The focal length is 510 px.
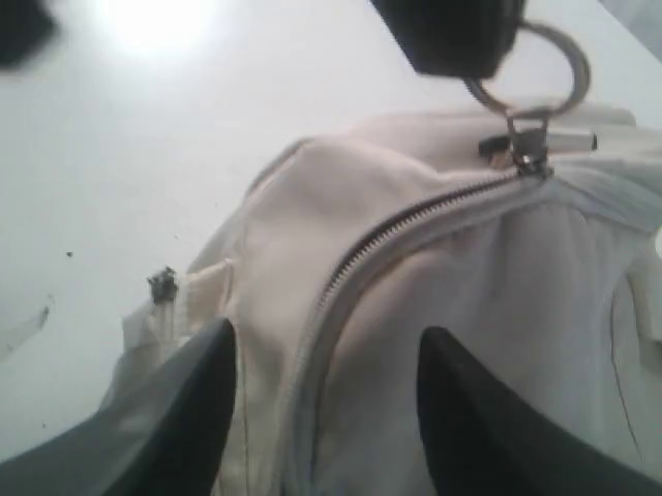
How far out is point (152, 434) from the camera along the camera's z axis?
71mm

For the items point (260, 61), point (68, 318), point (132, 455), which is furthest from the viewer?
point (260, 61)

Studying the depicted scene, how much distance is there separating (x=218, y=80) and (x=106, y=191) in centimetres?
15.4

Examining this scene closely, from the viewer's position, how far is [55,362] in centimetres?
32.8

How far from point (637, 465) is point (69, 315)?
34.7cm

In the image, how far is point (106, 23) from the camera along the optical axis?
0.508 metres

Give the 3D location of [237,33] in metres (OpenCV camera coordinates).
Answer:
(-0.095, -0.196, 0.523)

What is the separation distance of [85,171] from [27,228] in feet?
0.205

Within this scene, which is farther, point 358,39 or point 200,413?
point 358,39

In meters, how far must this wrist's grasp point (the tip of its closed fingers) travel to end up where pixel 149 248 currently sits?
0.292

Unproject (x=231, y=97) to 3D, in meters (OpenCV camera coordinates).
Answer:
(-0.091, -0.119, 0.473)

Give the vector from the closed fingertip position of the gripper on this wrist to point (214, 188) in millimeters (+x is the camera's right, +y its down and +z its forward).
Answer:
(-93, -62, 295)

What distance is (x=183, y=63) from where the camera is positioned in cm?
49.0

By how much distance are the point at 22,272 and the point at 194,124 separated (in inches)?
7.08

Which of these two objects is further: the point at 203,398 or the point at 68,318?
the point at 68,318

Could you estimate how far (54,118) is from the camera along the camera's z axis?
0.436 metres

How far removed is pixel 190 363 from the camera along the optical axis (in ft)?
0.305

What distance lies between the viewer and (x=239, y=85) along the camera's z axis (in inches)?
18.99

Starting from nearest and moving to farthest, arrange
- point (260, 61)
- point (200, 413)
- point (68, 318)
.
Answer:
point (200, 413), point (68, 318), point (260, 61)

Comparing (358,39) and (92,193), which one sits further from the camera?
(358,39)

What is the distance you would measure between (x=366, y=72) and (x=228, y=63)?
13.6 cm

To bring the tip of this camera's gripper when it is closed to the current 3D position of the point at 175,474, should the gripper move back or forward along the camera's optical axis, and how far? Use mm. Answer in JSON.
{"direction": "back", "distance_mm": 44}

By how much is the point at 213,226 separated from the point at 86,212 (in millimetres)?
96

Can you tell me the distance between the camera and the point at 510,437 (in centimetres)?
7.5

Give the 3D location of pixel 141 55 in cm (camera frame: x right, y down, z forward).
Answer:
(-18.0, -16.3, 49.0)

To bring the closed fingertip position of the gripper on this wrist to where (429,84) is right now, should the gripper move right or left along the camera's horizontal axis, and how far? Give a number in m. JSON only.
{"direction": "right", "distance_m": 0.100}

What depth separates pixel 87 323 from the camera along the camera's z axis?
344 mm
